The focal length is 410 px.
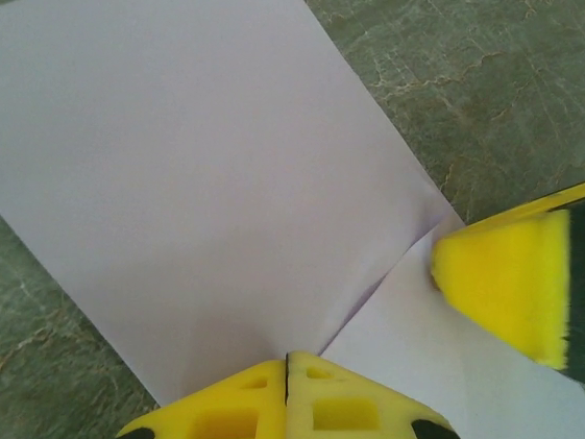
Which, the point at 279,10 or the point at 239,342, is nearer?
the point at 239,342

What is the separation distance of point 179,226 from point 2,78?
0.050 m

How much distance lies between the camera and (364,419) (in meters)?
0.071

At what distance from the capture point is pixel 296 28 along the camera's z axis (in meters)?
0.123

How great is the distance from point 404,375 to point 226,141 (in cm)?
7.8

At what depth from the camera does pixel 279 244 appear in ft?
0.343

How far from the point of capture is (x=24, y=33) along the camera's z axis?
0.303ft

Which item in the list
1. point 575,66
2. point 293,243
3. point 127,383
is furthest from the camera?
point 575,66

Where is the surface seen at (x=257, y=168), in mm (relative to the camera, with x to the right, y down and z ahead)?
(-9, -13, 107)

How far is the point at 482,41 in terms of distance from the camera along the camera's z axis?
6.12 inches

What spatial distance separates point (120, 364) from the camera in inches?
3.32

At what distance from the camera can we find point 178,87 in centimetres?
10.4

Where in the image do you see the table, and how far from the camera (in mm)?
(503,67), 157 mm

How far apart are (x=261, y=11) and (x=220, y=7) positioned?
1.2cm

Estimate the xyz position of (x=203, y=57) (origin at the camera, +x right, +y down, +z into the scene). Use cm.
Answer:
(-2.3, -4.3, 10.8)

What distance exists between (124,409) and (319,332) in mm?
47

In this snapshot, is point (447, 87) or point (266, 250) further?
point (447, 87)

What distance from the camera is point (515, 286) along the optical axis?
0.302 feet
